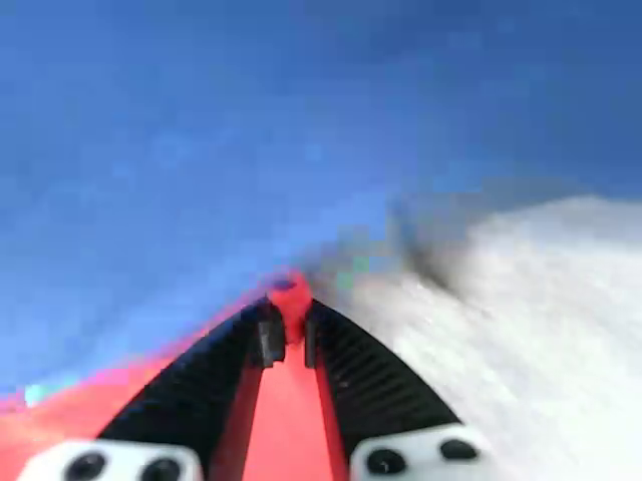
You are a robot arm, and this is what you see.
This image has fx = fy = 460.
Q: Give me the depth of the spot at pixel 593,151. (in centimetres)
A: Approx. 12.4 cm.
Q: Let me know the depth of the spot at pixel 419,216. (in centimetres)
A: Approx. 13.3 cm.
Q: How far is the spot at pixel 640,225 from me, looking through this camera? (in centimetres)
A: Approx. 13.1 cm.
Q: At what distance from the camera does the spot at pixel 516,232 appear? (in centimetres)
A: Approx. 13.3 cm.
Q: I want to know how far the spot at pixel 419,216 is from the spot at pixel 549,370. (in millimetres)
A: Approx. 76 mm.
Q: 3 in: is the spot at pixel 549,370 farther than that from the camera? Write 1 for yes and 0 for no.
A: 1
